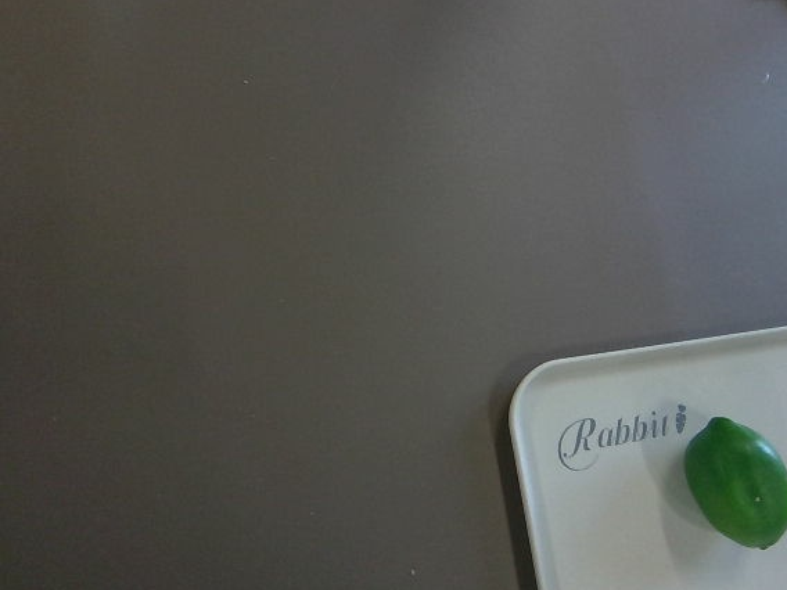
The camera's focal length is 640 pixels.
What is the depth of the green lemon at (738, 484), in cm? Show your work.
True size ≈ 5.2 cm
Edges: (706, 517), (774, 450)
Size in the image = √((774 − 706)² + (517 − 450)²) = 95 px
Depth = focal length × true size ÷ size in the image = 640 × 5.2 ÷ 95 = 35.0 cm
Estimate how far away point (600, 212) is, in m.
0.414
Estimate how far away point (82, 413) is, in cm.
31.6
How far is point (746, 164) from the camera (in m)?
0.452
